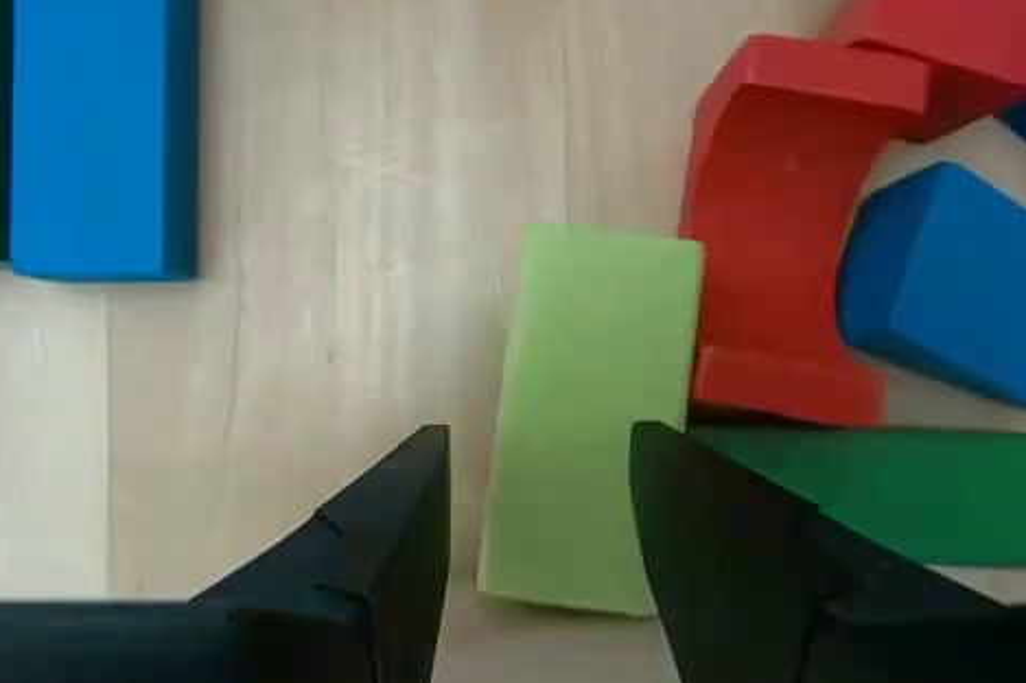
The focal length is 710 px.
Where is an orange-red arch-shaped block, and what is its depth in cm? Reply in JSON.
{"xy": [810, 103], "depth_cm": 11.7}
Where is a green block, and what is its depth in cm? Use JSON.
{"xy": [602, 340], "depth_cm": 11.4}
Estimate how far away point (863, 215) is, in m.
0.139
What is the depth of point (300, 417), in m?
0.143
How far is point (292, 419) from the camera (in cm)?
14.3
